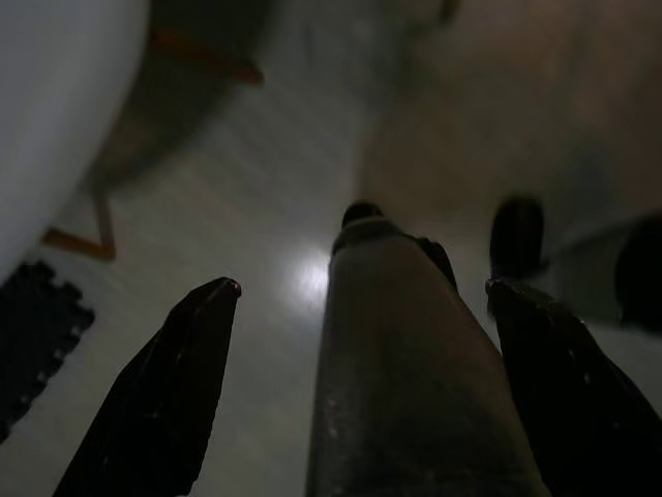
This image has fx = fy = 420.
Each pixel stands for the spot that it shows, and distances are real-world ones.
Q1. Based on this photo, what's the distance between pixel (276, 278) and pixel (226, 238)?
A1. 9.1cm

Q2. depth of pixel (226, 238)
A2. 59.7cm

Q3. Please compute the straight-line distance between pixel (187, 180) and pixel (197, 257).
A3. 10.9cm

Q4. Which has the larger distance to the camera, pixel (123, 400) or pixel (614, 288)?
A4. pixel (614, 288)

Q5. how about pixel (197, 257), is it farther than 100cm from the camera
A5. no

